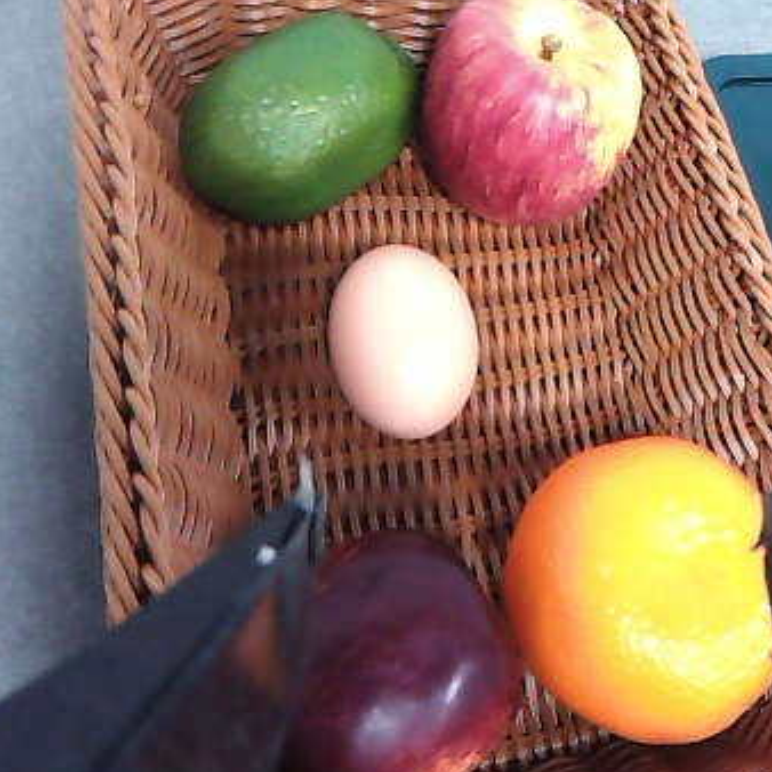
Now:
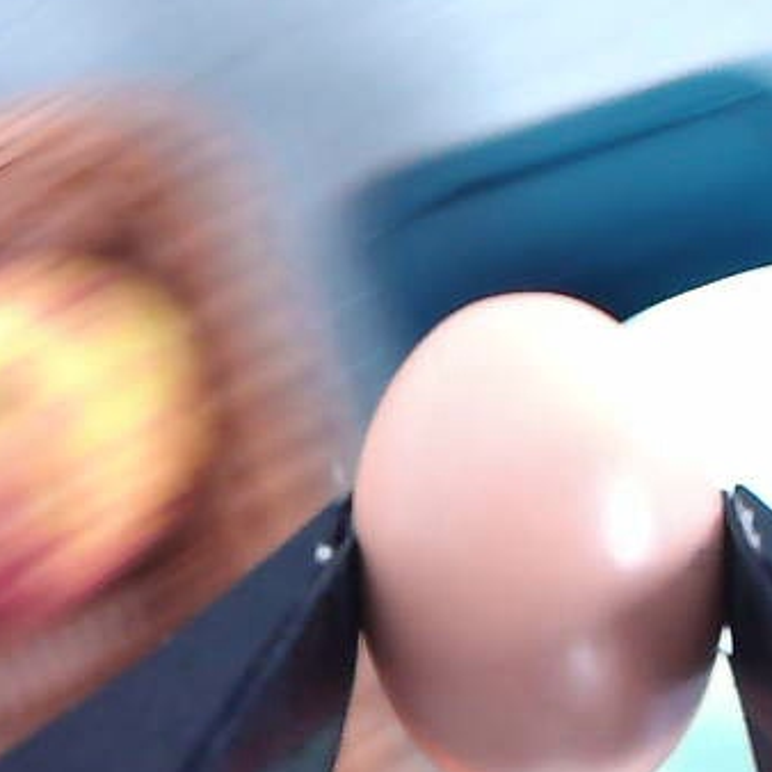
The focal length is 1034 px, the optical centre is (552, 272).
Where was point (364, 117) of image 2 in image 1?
[721, 24]
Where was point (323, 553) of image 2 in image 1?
on the gripper
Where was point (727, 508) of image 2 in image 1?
on the gripper
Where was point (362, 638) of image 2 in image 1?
on the gripper
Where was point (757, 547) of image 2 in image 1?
on the gripper
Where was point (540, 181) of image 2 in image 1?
out of view
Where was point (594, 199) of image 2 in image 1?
out of view
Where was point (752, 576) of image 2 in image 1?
on the gripper
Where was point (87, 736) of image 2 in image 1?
on the gripper
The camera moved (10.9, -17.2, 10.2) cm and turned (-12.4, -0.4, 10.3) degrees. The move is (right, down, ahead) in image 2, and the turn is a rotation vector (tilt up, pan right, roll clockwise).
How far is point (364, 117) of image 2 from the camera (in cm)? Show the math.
Match in image 1: (721, 24)
Lens distortion: small
Corrected for the turn = (721, 24) rotated by (12.4, 0.4, -10.3) degrees = (671, -259)
Disparity in y = -259 − 117 = -376 px
Pixels from centre = -259 − 272 = -531 px
Depth = (focal length × move down − pixels from centre × move ahead) ÷ disparity = (1034 × (-17.2) − (-531) × 10.2) ÷ (-376) = (-17784.8 − (-5416.2)) ÷ (-376) = -12368.6 ÷ (-376) = 32.9 cm
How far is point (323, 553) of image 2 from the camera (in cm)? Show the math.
Match in image 1: it moves with the camera, so can't triangulate
Depth ≈ 10.9 cm
